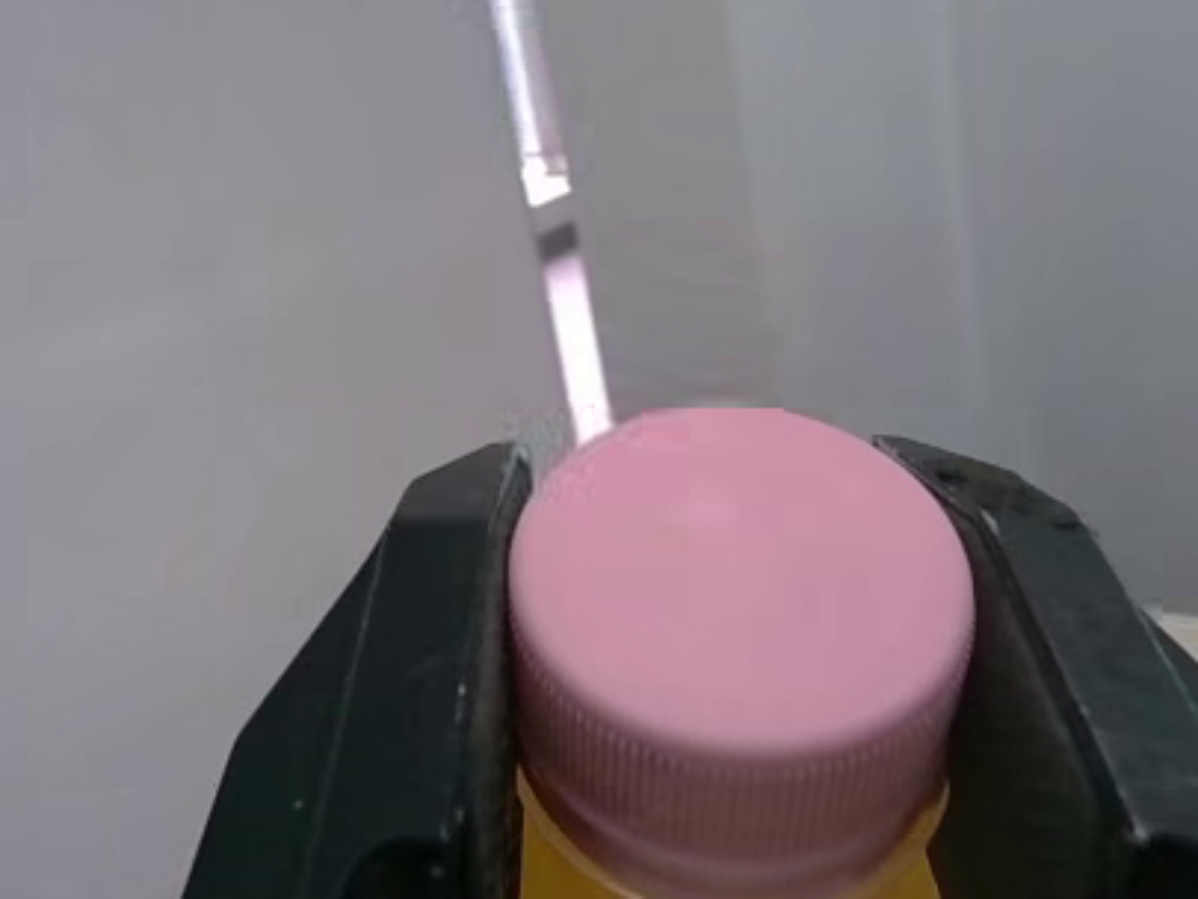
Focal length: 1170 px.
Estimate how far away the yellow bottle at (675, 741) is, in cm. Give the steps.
Physical size ≈ 2.7 cm
Edges: (520, 743), (943, 738)
Apparent size = sqrt((943 - 520)^2 + (743 - 738)^2) = 423 px
Distance = focal length * physical size / apparent size = 1170 * 2.7 / 423 = 7.5 cm
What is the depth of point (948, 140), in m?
0.895
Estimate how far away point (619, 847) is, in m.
0.074
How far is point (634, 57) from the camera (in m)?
0.923
